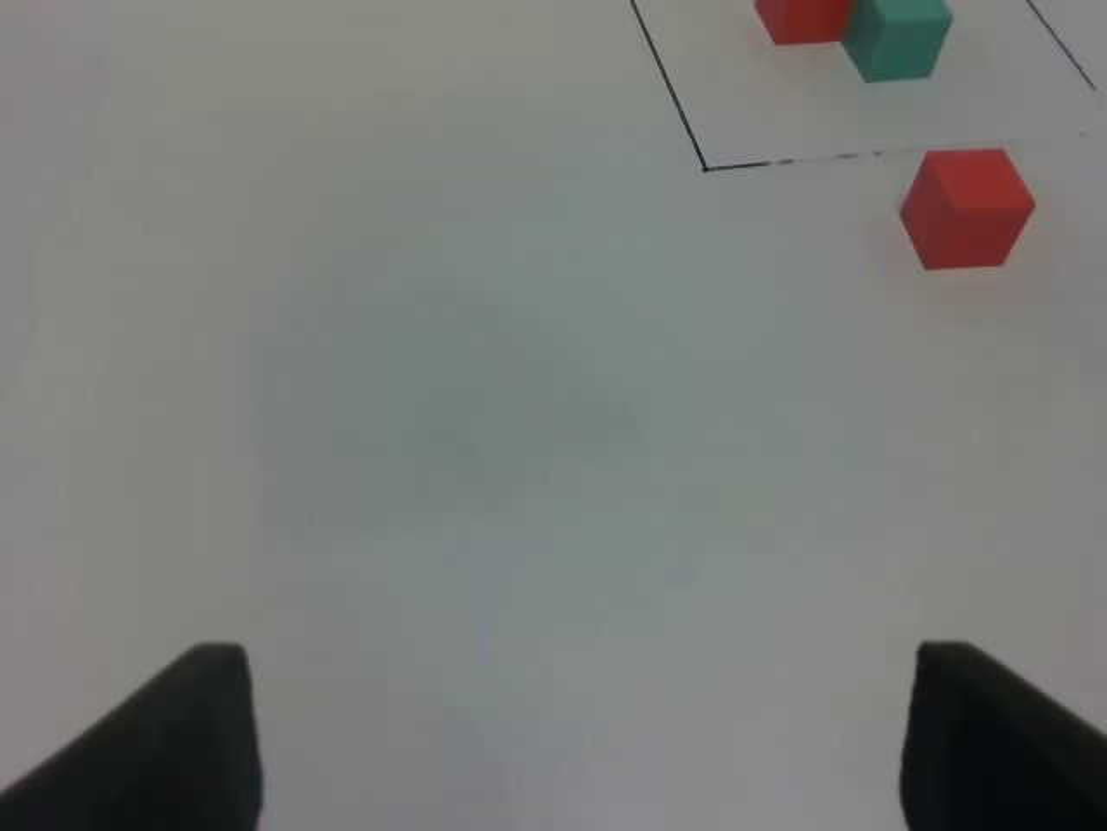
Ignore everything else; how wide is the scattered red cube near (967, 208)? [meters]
0.059 m, roughly.
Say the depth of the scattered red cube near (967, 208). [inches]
The scattered red cube near (967, 208) sits about 18.7 in away.
